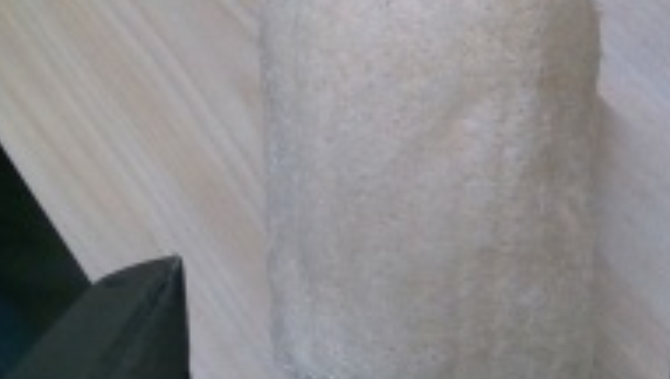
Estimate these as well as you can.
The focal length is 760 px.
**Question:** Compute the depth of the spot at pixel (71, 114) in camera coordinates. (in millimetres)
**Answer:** The spot at pixel (71, 114) lies at roughly 238 millimetres from the camera.

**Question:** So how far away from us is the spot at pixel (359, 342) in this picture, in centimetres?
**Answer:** The spot at pixel (359, 342) lies at roughly 12.3 centimetres from the camera.

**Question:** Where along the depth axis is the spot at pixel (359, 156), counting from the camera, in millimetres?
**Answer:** From the lens, the spot at pixel (359, 156) is about 128 millimetres away.

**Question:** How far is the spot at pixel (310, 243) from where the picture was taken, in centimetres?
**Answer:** In this image, the depth of the spot at pixel (310, 243) is roughly 13.1 centimetres.

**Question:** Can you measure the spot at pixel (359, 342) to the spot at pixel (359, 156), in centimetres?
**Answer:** As the crow flies, the spot at pixel (359, 342) to the spot at pixel (359, 156) is 3.1 centimetres.

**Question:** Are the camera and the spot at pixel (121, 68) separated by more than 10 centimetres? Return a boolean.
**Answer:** true

